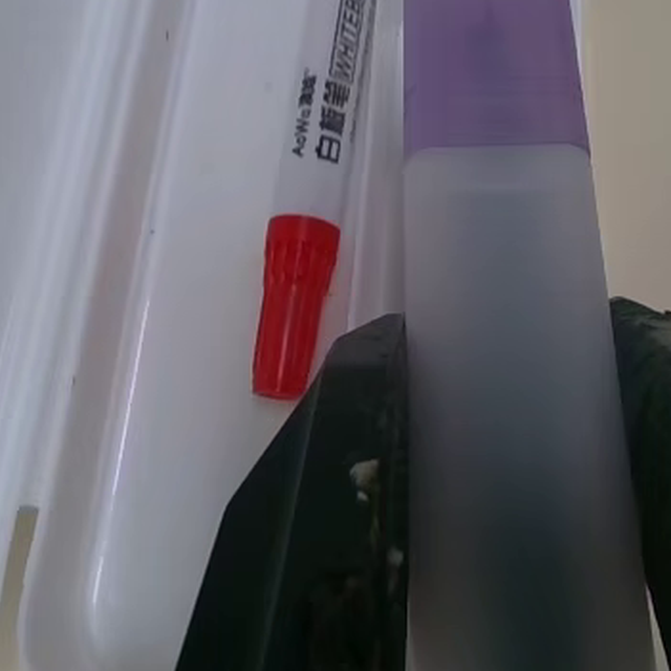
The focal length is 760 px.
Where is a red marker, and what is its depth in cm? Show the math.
Pixel: (318, 142)
Opposite edges: (291, 102), (357, 113)
Span in pixels = √((357 − 291)² + (113 − 102)²) = 67 px
Actual span ≈ 1.3 cm
Depth = focal length × actual span ÷ span in pixels = 760 × 1.3 ÷ 67 = 14.7 cm
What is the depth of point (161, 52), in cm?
16.2
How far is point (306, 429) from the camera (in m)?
0.07
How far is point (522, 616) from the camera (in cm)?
7.4
